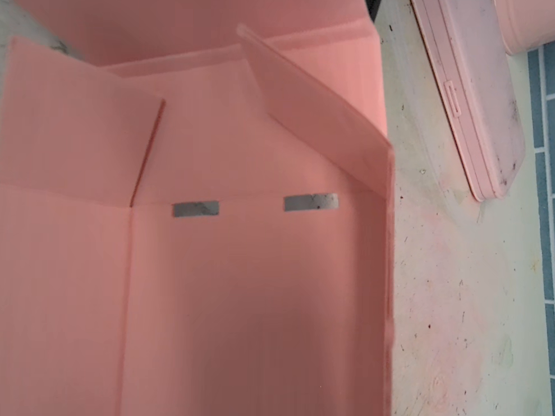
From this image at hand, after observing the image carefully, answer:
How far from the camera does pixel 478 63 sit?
300mm

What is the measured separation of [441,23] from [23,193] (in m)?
0.272

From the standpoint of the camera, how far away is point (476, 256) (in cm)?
34.4

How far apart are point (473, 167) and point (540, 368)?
0.343 meters

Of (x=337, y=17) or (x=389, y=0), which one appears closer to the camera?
(x=337, y=17)

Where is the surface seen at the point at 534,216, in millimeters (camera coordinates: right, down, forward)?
(347, 6, 454)

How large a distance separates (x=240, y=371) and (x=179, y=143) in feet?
0.273

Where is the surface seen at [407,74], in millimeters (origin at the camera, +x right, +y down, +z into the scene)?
(99, -94, 288)

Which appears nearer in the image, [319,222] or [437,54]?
[319,222]

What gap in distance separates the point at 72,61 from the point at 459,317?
1.029 ft

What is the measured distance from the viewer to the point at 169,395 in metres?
0.148

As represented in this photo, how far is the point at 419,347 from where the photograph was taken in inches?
10.81

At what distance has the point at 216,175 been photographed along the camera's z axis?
0.513 feet

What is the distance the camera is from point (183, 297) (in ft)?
0.506

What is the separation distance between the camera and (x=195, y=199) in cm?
15.9

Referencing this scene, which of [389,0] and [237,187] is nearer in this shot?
[237,187]

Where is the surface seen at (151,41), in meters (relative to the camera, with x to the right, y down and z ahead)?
(-0.040, -0.052, 0.159)

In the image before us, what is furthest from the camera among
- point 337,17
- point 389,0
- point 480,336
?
point 480,336

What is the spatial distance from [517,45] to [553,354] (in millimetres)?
437

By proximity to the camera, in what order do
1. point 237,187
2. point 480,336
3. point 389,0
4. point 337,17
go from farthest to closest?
point 480,336
point 389,0
point 237,187
point 337,17

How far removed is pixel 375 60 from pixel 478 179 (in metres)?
0.248

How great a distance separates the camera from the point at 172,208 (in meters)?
0.163

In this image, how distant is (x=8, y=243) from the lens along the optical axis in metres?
0.144
